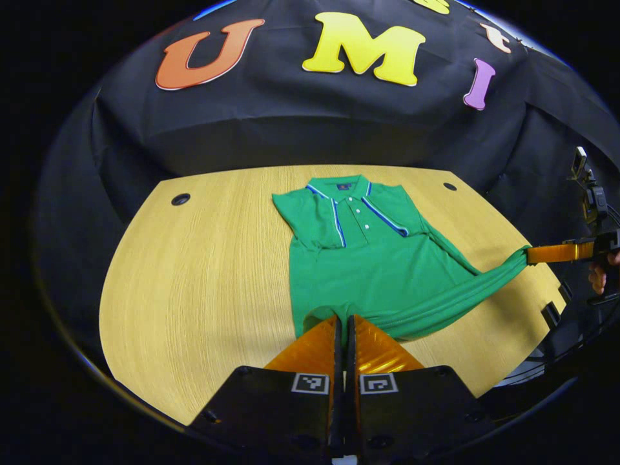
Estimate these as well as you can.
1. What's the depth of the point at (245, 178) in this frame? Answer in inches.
~21.5 inches
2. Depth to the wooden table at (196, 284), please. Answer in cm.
~27.8 centimetres
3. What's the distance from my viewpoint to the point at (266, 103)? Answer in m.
~0.449 metres
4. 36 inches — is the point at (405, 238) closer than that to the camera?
yes
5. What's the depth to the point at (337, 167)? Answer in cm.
~61.8 centimetres
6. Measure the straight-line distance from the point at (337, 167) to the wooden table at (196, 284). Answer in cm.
~53.5 centimetres
